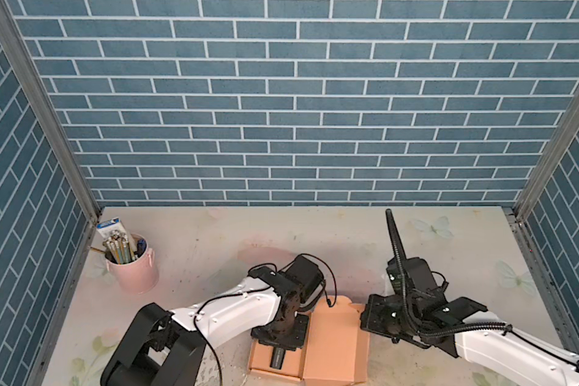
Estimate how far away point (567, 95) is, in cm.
101.5
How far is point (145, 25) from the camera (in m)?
0.89
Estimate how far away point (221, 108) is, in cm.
103.3
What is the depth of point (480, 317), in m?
0.62
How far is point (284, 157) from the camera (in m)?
1.13
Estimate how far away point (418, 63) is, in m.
0.95
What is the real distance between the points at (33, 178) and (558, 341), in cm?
122.1
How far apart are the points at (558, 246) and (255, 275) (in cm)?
84.1
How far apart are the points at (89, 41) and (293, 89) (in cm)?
42.8
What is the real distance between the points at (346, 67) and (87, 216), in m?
0.80
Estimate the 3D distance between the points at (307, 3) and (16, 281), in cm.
80.5
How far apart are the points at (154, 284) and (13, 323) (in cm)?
29.5
